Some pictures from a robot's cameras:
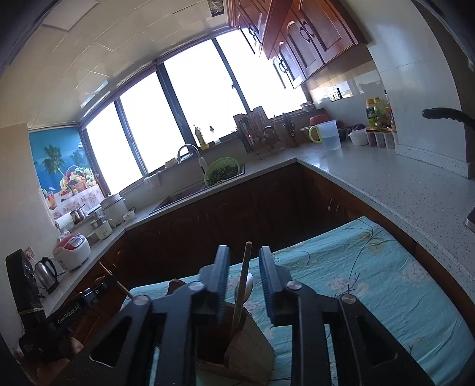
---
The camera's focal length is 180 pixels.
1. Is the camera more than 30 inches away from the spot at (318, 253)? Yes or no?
no
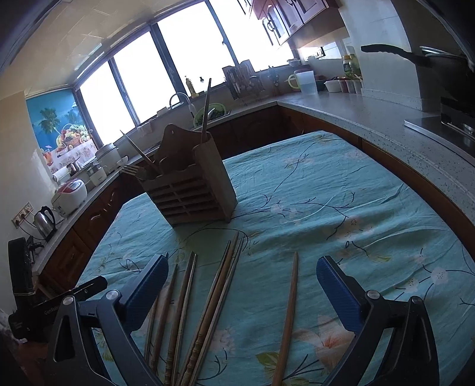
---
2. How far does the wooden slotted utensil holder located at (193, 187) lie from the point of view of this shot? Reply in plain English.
About 10.5 inches from the camera.
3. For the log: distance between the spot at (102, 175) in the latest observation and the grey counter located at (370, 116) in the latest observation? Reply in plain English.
They're about 73.0 inches apart.
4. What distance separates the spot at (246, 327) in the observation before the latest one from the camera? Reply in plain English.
Roughly 5.9 inches from the viewpoint.
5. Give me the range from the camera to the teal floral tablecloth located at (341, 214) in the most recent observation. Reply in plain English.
About 8.5 inches.
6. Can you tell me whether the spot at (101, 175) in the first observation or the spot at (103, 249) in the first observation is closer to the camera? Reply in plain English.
The spot at (103, 249) in the first observation is nearer the lens.
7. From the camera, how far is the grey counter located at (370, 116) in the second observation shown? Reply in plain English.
Approximately 13.1 inches.
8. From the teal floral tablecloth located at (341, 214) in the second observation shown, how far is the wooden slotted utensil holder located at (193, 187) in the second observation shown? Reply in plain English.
roughly 8.4 inches
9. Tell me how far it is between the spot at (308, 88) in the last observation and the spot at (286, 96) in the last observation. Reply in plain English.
They're about 12.9 inches apart.
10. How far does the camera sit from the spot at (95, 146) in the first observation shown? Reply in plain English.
Roughly 71.1 inches from the viewpoint.
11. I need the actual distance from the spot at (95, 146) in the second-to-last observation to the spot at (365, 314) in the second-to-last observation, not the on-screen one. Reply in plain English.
Approximately 110.5 inches.
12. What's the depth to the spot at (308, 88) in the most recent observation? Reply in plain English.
Estimated at 34.6 inches.
